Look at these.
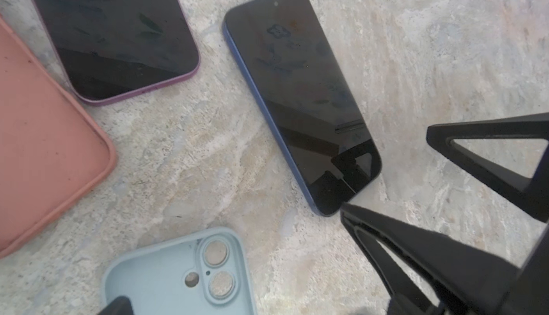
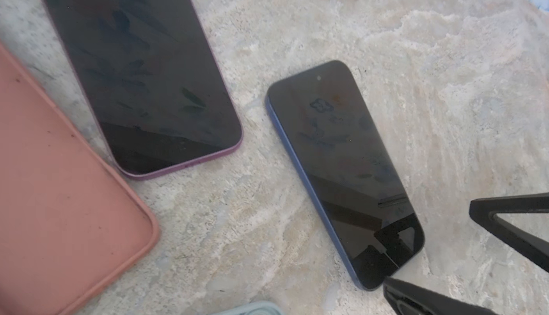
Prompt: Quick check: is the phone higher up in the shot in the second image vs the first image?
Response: no

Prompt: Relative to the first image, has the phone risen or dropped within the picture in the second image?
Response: dropped

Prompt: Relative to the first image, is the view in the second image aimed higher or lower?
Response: higher

